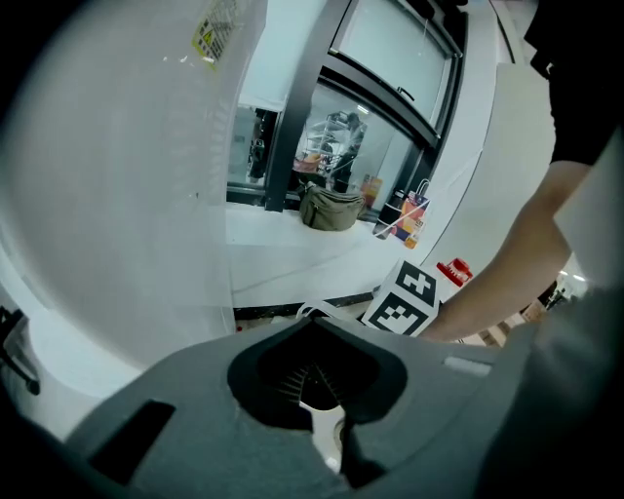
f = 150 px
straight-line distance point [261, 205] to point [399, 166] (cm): 103.8
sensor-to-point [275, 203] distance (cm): 58.4
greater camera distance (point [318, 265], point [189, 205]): point [318, 265]
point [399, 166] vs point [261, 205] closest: point [261, 205]
